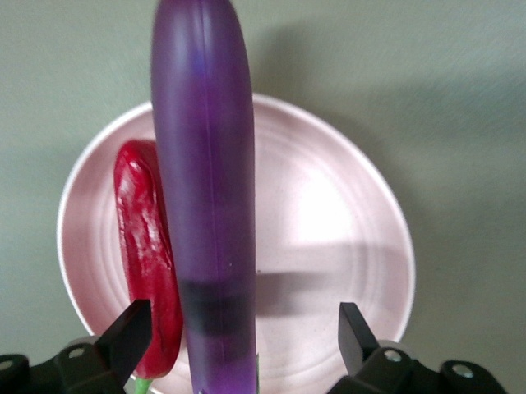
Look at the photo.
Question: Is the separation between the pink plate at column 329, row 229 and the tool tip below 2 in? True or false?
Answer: False

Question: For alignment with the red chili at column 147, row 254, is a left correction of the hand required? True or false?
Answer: True

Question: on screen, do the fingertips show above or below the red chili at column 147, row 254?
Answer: In the image, the fingertips are below the red chili at column 147, row 254.

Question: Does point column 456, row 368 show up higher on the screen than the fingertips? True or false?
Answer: False.

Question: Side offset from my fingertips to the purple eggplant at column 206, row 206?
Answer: Best guess: 0.5 in to the left.

